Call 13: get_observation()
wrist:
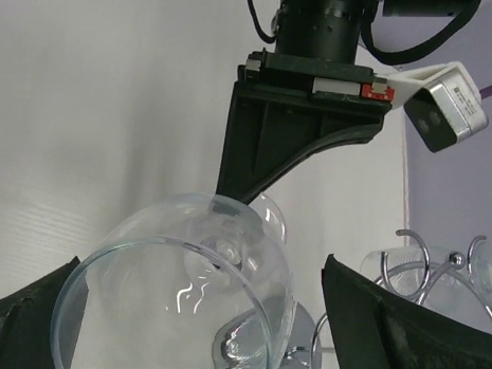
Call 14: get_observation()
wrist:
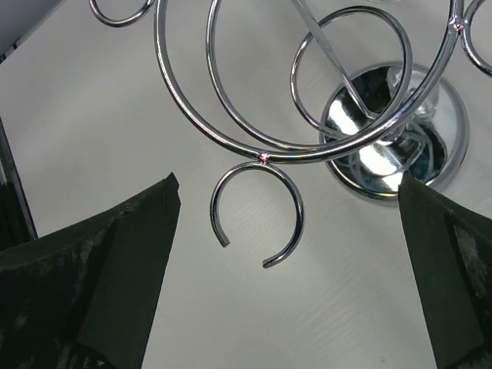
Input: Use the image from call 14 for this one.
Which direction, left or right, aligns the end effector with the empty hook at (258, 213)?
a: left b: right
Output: a
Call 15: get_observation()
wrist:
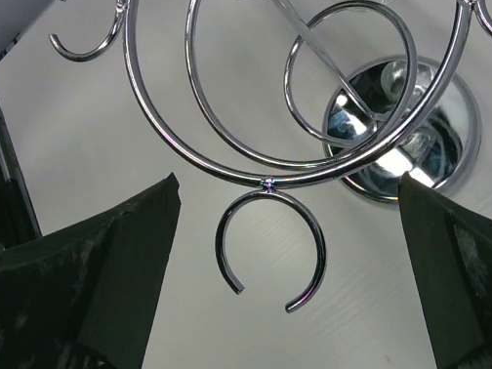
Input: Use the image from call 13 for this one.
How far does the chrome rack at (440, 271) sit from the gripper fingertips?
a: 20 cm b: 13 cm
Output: a
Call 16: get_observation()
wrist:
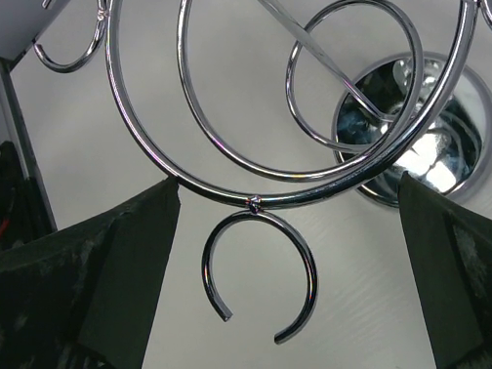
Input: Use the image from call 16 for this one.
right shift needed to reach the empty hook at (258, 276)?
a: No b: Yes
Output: a
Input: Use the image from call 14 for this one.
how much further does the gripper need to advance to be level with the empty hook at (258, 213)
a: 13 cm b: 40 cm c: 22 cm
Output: a
